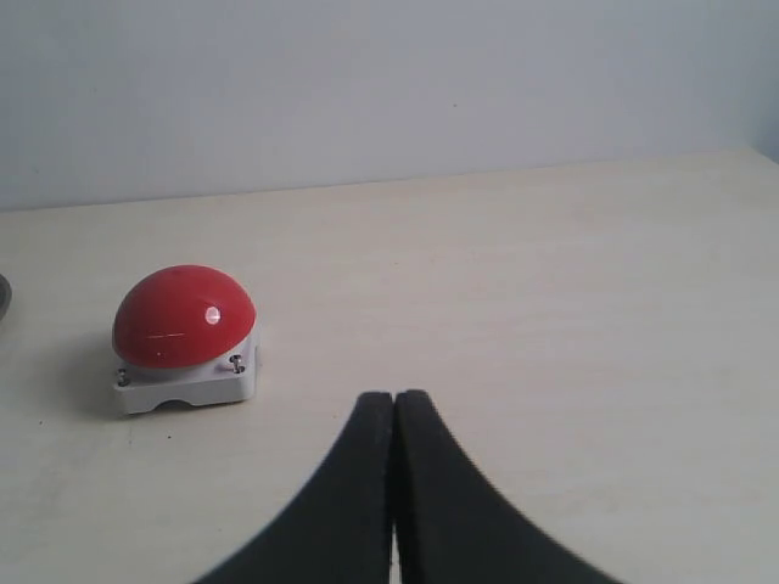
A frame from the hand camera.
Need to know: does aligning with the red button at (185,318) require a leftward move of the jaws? yes
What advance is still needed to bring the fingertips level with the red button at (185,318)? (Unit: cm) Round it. 23 cm in the pointing direction.
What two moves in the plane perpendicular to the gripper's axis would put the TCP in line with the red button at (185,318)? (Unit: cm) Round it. Move the gripper 12 cm left and 8 cm down.
